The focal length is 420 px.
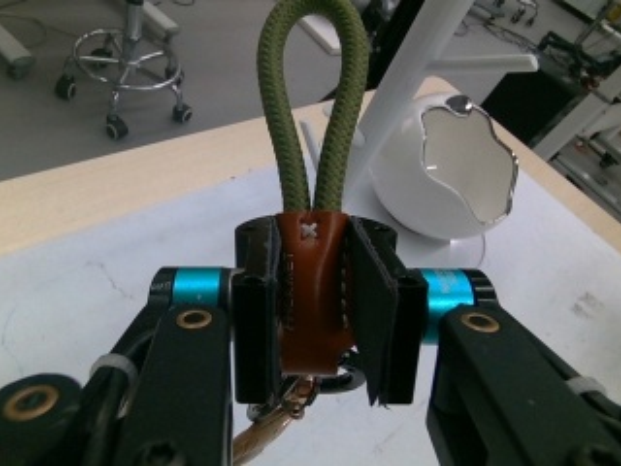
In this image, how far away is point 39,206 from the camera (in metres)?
0.306

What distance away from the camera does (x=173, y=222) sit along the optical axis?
326 mm

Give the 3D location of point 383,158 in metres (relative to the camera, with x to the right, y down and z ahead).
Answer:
(0.061, -0.064, 0.368)

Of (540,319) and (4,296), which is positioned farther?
(540,319)

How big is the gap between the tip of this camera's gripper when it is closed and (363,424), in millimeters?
214

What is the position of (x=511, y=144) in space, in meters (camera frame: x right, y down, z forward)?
(0.307, -0.136, 0.677)

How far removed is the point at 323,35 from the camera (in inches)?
81.59

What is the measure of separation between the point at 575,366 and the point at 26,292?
1.482 feet

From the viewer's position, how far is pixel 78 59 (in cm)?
120.2

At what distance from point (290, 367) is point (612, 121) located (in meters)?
2.344

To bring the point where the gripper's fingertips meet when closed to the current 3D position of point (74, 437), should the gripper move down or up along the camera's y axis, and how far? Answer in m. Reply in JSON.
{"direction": "down", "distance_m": 0.019}

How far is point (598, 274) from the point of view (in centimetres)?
51.3

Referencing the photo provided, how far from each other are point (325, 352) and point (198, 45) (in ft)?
6.252

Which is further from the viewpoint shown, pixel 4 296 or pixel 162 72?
pixel 162 72

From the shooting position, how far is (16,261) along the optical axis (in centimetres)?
25.7

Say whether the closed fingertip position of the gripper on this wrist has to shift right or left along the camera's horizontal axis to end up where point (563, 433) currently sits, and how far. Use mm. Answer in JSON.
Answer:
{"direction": "right", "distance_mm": 29}

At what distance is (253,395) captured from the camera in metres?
0.080

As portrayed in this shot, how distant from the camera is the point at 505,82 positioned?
211.6cm

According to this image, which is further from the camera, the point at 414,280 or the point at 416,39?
the point at 416,39

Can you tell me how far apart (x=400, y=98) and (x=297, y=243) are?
16.5cm

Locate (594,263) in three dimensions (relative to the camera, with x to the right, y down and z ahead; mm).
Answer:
(333, 35, 527)

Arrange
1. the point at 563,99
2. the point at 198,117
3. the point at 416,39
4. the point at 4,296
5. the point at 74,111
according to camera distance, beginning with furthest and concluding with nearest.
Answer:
the point at 563,99 > the point at 198,117 > the point at 74,111 > the point at 4,296 > the point at 416,39

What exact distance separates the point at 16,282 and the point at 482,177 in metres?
0.399

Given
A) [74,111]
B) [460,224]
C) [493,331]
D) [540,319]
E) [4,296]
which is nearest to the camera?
[493,331]

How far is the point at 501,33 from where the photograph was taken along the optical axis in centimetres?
346.3

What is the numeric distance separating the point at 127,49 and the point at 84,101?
216mm

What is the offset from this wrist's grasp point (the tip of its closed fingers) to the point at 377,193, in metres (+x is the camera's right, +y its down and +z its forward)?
(0.061, -0.043, 0.280)
